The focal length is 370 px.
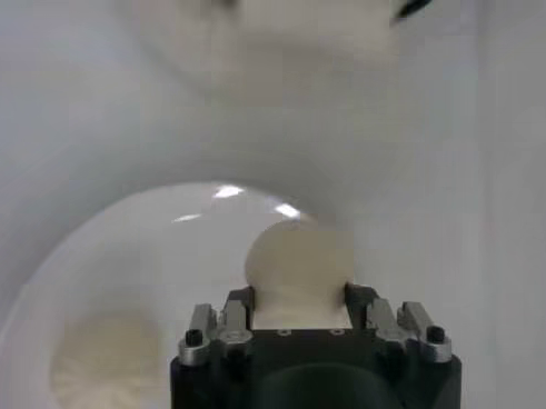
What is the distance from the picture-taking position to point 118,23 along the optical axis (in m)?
0.337

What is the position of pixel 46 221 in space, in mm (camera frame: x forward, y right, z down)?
(310, -190, 15)

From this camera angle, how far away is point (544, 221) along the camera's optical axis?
1.576 ft

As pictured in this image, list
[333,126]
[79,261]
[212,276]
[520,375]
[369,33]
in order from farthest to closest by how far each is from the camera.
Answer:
[520,375] > [333,126] > [212,276] > [79,261] > [369,33]

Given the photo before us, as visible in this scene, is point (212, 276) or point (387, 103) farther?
point (387, 103)

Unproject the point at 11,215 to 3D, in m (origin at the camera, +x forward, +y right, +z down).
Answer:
(0.303, -0.213, 0.009)

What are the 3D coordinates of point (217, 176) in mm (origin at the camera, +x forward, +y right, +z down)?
(355, -53, -27)

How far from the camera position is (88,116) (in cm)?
32.5

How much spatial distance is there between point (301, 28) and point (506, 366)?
486 millimetres

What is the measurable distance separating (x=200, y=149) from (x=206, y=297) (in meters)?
0.139

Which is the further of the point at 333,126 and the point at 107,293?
the point at 333,126

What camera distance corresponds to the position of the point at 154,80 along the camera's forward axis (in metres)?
0.343

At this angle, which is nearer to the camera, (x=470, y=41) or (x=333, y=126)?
(x=333, y=126)

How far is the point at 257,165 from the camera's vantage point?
14.46 inches

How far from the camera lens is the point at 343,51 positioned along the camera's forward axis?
0.625 ft

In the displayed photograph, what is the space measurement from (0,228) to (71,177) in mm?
67

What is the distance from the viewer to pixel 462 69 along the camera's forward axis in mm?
452

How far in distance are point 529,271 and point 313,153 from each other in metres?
0.340

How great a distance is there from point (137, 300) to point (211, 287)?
6.5cm

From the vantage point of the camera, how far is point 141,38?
1.121 ft

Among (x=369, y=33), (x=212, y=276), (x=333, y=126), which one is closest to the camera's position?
(x=369, y=33)

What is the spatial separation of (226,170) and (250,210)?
4.9cm

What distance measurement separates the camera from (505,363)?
44.7cm
